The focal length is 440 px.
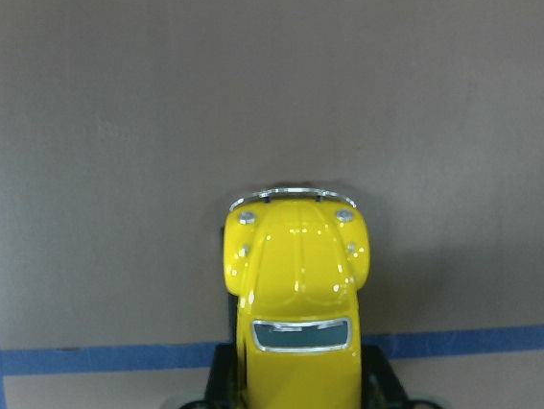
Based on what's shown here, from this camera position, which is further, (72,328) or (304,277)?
(72,328)

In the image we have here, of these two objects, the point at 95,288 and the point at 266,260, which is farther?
the point at 95,288

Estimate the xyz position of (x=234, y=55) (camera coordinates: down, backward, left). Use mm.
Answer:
(-53, -157, 13)

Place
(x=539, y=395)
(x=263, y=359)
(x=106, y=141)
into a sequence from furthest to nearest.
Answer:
(x=539, y=395) → (x=106, y=141) → (x=263, y=359)

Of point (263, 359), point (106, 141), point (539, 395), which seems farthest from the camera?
point (539, 395)

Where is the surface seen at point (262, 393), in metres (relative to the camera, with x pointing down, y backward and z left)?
(0.057, -0.134, 0.003)

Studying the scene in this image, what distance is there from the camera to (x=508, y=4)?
0.529ft

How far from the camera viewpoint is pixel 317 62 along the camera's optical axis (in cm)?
15.9

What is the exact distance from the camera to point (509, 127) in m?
0.17

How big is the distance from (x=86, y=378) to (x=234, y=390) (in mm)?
77

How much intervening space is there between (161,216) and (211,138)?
0.03 m

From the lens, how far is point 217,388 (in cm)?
12.3

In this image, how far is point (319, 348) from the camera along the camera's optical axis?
13.4 cm

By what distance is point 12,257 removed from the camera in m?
0.16

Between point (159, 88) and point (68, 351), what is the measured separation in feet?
0.34

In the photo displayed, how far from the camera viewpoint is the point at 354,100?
162 millimetres

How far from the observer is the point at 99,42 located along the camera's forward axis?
0.506 feet

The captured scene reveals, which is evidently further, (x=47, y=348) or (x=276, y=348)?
(x=47, y=348)

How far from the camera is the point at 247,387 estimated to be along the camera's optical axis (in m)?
0.13

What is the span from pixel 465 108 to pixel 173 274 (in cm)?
12.4

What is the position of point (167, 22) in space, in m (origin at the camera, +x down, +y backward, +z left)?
(-0.063, -0.155, 0.036)

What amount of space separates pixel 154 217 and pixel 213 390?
6.7cm

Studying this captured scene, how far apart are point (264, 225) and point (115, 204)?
0.06 m
